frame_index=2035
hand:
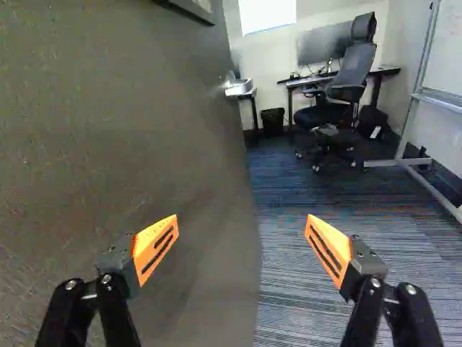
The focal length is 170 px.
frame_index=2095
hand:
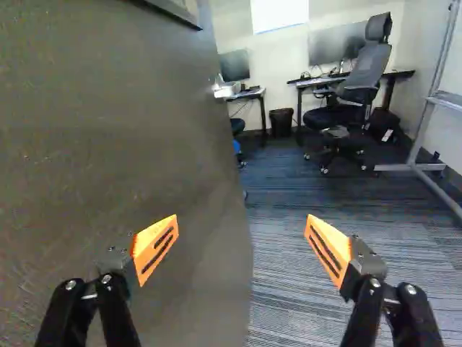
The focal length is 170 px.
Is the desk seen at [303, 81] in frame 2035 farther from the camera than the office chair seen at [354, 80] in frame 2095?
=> Yes
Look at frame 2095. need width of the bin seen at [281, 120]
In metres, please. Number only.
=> 0.31
